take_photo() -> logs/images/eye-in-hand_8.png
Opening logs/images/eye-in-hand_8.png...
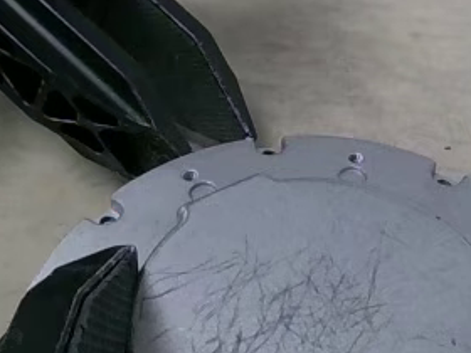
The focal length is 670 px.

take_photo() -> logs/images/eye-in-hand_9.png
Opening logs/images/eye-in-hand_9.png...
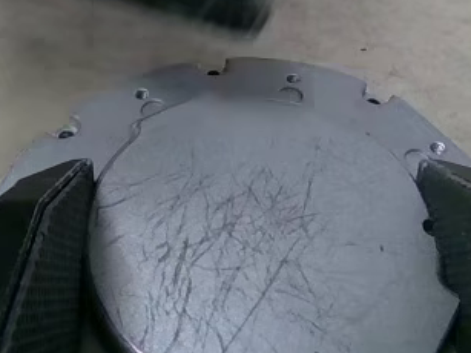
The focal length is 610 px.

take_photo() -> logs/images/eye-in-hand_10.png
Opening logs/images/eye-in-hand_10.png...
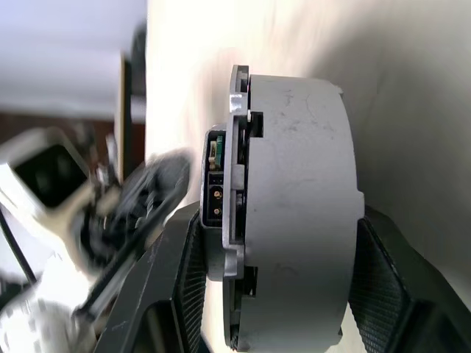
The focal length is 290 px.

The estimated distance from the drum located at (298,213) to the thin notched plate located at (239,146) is 2.5 cm.
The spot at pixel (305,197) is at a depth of 6.7 cm.
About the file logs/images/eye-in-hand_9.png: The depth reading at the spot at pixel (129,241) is 9.5 cm.
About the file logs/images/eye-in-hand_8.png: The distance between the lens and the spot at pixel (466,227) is 11.0 cm.
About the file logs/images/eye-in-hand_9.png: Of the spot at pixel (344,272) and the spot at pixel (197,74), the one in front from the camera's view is the spot at pixel (344,272).
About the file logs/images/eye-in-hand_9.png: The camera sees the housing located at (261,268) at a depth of 9.3 cm.
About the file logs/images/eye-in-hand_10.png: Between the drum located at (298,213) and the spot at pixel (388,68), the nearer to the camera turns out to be the drum located at (298,213).
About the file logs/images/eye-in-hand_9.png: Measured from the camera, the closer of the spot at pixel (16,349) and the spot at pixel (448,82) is the spot at pixel (16,349).
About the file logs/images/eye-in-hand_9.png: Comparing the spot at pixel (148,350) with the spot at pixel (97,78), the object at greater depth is the spot at pixel (97,78).
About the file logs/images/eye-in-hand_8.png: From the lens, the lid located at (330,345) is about 9.0 cm away.
